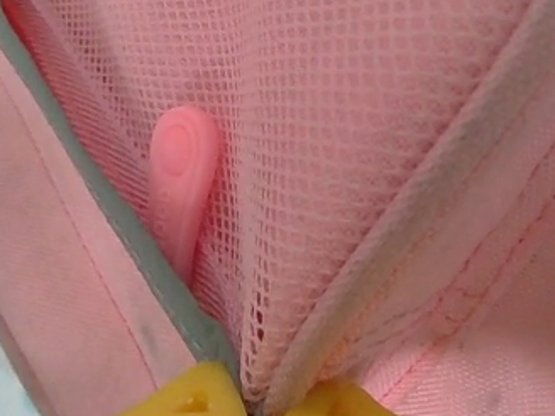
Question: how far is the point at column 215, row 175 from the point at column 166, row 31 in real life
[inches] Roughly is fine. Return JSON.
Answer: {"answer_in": 1}

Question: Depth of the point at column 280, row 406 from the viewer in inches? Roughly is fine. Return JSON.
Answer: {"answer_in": 3}

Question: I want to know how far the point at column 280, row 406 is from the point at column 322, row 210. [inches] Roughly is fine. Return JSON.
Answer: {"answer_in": 1}

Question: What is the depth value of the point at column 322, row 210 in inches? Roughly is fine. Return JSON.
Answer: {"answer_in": 3}

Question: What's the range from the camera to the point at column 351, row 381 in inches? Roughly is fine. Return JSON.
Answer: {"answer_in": 3}

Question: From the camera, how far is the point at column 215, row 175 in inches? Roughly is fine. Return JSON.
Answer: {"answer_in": 4}

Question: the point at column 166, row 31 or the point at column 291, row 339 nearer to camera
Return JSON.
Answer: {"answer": "point at column 291, row 339"}

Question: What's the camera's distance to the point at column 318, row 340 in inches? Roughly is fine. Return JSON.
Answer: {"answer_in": 3}

